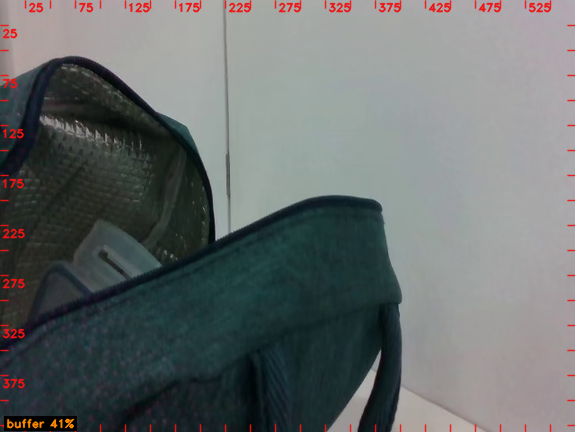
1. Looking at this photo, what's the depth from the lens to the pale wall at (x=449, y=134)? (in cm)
The pale wall at (x=449, y=134) appears at a camera distance of 35.3 cm.
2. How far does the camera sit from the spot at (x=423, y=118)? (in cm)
The camera is separated from the spot at (x=423, y=118) by 36.4 cm.
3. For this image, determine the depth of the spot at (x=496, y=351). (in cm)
The spot at (x=496, y=351) has a depth from the camera of 36.0 cm.
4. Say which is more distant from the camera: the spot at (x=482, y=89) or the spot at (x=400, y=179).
Of the two, the spot at (x=482, y=89) and the spot at (x=400, y=179), the farther is the spot at (x=400, y=179).
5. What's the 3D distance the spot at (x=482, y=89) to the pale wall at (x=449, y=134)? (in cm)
The straight-line distance between the spot at (x=482, y=89) and the pale wall at (x=449, y=134) is 3.5 cm.
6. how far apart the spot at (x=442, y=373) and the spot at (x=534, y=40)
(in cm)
A string stretched from the spot at (x=442, y=373) to the spot at (x=534, y=40) would measure 22.9 cm.
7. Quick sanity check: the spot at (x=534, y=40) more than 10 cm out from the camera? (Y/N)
Y
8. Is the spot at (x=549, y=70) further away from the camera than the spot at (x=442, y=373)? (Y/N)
N
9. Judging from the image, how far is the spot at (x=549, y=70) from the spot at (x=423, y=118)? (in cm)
The vector from the spot at (x=549, y=70) to the spot at (x=423, y=118) has a length of 8.3 cm.
